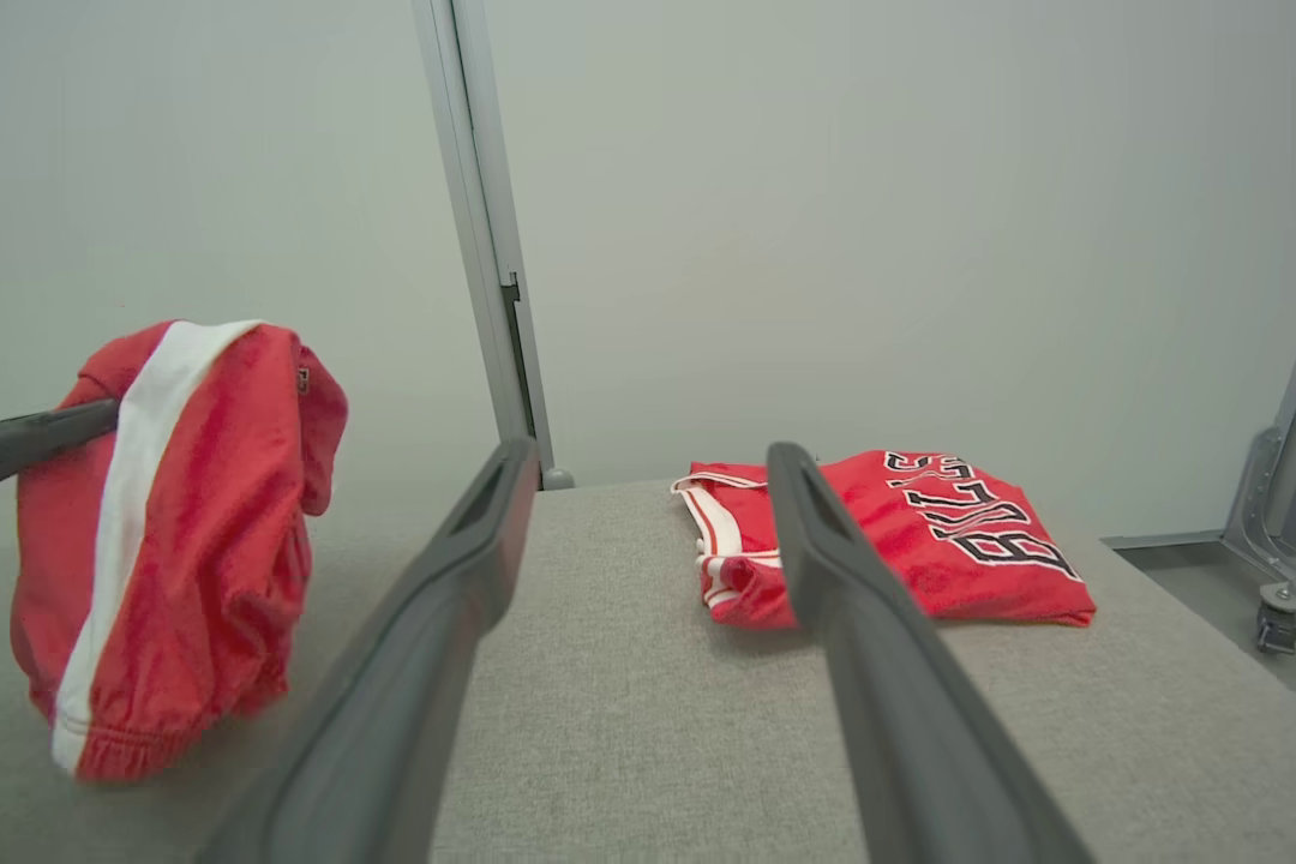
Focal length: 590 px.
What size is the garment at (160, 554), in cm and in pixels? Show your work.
Real size ≈ 15.8 cm
Edges: (114, 780), (207, 326)
Apparent size = √((207 - 114)² + (780 - 326)²) = 463 px
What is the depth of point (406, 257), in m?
0.655
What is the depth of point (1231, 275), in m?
0.687
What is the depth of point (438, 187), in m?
0.629
